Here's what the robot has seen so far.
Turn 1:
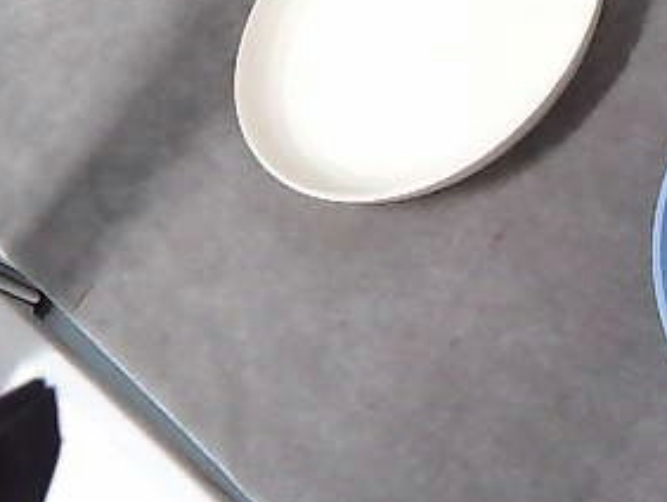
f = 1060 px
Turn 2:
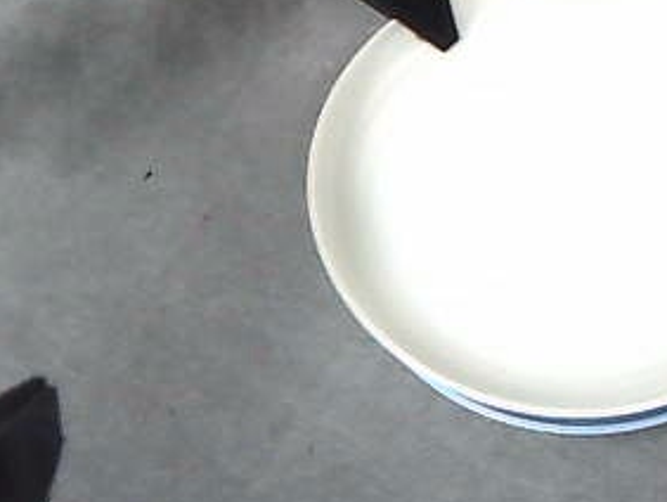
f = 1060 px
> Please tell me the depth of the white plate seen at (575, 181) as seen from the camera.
~442 millimeters
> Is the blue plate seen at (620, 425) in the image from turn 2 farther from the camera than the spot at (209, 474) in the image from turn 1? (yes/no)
no
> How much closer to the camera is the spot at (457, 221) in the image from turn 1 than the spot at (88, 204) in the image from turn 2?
74 millimeters
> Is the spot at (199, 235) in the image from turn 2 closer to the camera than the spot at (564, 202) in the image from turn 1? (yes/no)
no
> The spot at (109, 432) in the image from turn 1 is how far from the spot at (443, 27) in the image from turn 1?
~249 millimeters
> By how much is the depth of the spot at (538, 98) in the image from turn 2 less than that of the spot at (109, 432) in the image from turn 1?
71 millimeters
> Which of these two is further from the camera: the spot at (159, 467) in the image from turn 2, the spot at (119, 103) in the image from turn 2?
the spot at (119, 103) in the image from turn 2
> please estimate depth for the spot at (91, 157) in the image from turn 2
~545 millimeters
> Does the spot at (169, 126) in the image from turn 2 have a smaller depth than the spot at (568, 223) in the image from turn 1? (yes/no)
no
